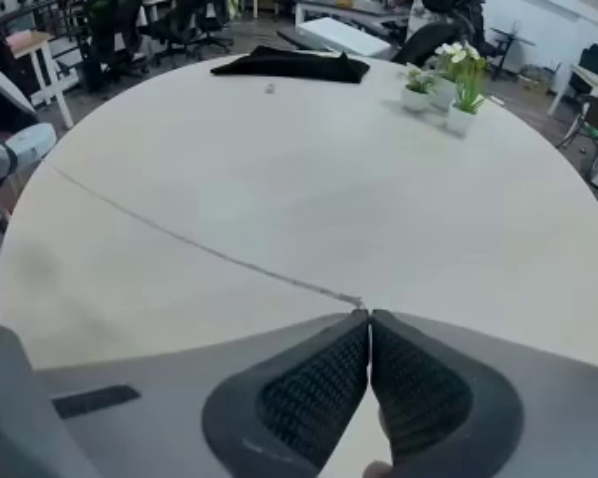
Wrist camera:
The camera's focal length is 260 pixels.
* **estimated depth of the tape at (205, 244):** 26.9 cm
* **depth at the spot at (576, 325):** 17.4 cm
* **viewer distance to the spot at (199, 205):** 30.2 cm
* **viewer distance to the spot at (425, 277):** 23.2 cm
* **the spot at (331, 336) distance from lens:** 9.5 cm
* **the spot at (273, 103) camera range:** 45.8 cm
